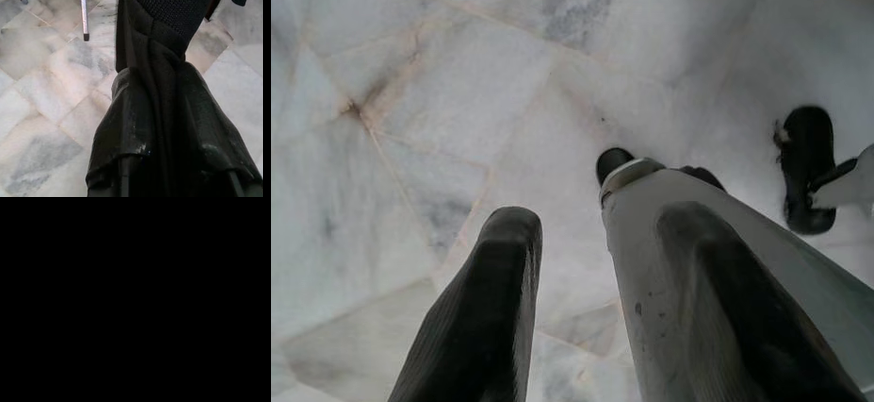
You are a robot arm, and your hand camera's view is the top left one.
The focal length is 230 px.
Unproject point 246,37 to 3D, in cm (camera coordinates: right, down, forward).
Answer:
(53.6, -28.4, 105.8)

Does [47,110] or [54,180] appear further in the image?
[47,110]

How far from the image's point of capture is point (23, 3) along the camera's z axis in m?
1.178

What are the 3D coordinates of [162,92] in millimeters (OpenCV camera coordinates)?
(9, -2, 67)

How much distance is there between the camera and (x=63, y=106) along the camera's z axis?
87.0 centimetres

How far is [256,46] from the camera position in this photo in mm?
1033

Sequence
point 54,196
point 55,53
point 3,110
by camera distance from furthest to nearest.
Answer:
1. point 55,53
2. point 3,110
3. point 54,196

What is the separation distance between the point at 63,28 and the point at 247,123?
0.905m

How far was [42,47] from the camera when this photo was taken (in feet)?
3.342

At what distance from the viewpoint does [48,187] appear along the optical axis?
73.1 cm

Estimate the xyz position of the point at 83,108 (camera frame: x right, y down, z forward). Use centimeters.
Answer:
(-18.7, 3.7, 86.9)

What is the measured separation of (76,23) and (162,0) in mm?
1112

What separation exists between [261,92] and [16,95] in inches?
38.42

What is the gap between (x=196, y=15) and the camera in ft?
0.280

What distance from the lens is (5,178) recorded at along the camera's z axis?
74.2cm

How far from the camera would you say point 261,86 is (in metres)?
0.927

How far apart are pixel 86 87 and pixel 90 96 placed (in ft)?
0.142

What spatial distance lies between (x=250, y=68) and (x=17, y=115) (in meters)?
0.963

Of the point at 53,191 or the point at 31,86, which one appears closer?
the point at 53,191

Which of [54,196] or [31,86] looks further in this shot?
[31,86]

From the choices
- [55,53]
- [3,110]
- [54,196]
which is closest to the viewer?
[54,196]

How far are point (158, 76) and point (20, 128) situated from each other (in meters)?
0.872

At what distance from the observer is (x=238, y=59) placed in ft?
3.256
